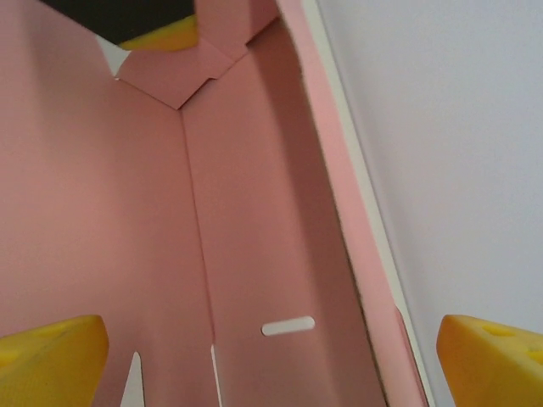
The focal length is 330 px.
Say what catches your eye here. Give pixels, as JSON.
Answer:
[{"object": "pink panel", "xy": [255, 213]}]

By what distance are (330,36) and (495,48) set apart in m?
0.236

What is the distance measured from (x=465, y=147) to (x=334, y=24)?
284 mm

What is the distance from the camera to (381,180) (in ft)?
1.760

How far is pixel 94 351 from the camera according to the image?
0.287 feet

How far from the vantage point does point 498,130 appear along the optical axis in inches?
16.76

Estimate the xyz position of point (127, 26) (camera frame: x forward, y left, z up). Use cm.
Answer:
(13.4, 5.9, 7.2)

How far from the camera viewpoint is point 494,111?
42.6 cm

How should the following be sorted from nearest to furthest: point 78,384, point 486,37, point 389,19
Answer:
point 78,384 < point 486,37 < point 389,19

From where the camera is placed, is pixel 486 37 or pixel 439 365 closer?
pixel 486 37

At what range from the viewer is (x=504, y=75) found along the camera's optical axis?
0.412 metres

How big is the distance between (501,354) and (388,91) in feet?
1.677

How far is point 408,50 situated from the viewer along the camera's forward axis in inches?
19.21

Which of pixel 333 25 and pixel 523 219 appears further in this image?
pixel 333 25

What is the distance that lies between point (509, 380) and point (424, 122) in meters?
0.481

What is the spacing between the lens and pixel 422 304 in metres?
0.531

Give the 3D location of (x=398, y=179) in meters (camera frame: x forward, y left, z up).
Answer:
(0.529, -0.200, 0.038)

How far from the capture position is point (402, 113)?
0.509 m
